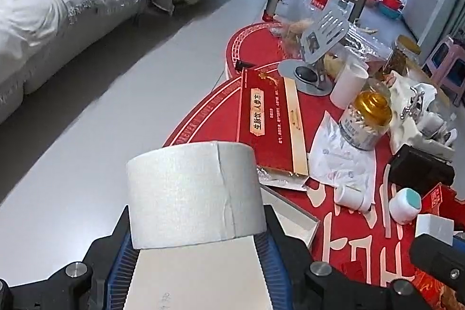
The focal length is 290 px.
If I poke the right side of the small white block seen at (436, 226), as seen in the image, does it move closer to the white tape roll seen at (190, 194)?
Yes
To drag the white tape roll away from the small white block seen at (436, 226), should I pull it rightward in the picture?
No
